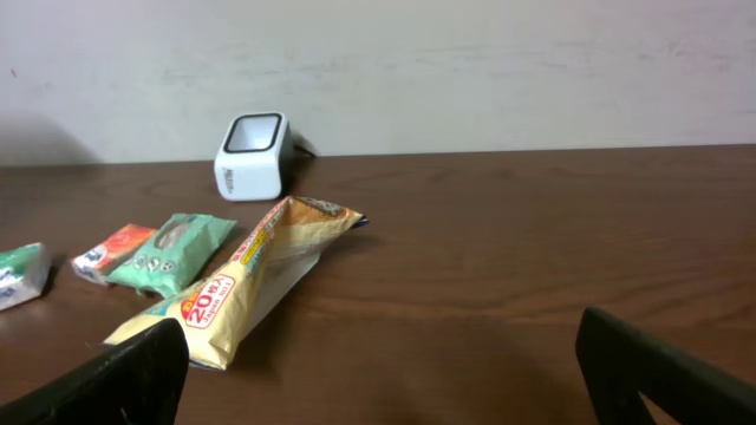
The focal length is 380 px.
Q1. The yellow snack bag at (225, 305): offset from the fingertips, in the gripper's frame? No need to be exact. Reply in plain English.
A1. The gripper should go 0.10 meters to the left, 0.09 meters down and 0.13 meters forward.

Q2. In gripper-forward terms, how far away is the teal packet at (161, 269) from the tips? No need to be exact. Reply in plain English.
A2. About 0.23 meters along the axis.

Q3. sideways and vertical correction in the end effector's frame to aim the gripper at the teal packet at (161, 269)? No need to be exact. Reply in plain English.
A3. Aligning the claw with the teal packet at (161, 269) in the tool frame takes 0.20 meters to the left and 0.13 meters down.

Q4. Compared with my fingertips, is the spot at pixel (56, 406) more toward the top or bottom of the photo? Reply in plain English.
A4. The spot at pixel (56, 406) is nearer the bottom of the photo than the fingertips.

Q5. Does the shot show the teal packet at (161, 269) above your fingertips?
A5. Yes.

